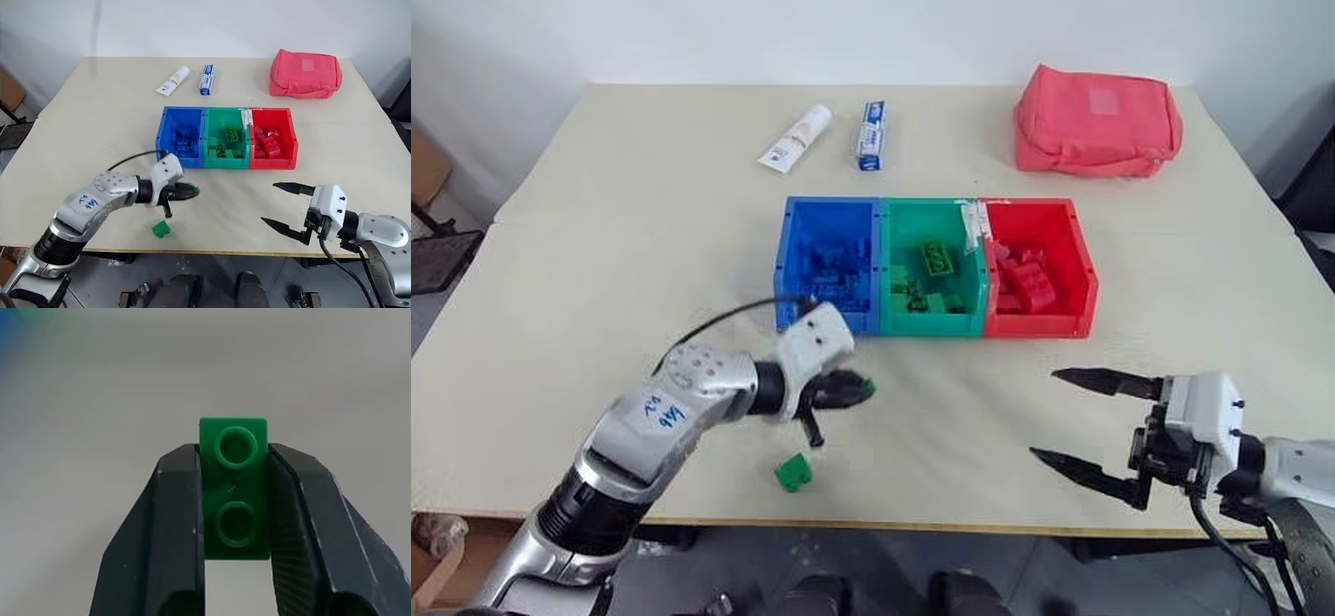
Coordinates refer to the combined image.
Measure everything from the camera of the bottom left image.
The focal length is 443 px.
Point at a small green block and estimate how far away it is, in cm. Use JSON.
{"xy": [235, 489], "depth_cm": 9.0}
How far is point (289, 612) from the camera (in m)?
0.071
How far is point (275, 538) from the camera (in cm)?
8.3
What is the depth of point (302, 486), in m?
0.074
